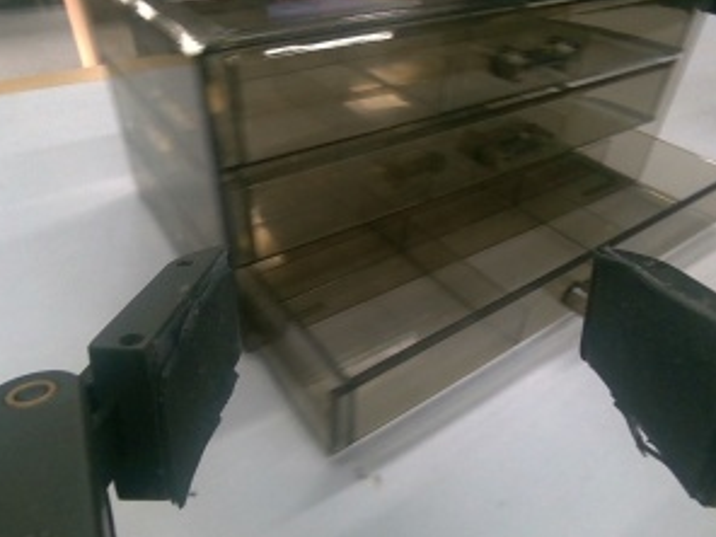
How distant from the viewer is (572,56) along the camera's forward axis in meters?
0.190

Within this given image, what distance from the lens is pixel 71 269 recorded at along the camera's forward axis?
22.2 cm

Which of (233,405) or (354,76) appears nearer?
(354,76)

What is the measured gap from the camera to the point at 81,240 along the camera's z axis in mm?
239

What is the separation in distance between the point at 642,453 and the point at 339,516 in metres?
0.096

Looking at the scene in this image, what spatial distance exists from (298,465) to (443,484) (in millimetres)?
43

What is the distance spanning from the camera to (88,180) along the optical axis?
281 mm

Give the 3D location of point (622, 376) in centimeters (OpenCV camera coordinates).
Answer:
(4.3, 1.8, 8.6)

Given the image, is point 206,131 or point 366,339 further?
point 366,339

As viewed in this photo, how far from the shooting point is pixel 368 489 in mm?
151

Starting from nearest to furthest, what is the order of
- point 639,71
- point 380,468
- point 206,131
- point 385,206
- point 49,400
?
point 49,400, point 206,131, point 380,468, point 385,206, point 639,71

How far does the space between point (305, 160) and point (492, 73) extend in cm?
7.5

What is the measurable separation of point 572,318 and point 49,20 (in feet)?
10.669

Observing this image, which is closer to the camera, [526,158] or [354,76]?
[354,76]

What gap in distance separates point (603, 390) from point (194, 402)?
0.153 meters

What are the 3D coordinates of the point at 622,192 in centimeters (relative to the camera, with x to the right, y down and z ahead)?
(14.1, -4.1, 27.9)

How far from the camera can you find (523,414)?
6.79 inches

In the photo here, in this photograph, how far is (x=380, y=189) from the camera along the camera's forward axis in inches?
7.13

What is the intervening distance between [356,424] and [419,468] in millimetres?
24

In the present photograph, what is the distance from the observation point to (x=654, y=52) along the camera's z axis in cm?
23.1

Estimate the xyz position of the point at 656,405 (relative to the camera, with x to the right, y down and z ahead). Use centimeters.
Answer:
(4.5, 2.0, 7.8)

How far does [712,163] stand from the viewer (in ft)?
0.807

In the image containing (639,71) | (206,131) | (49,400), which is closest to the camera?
(49,400)
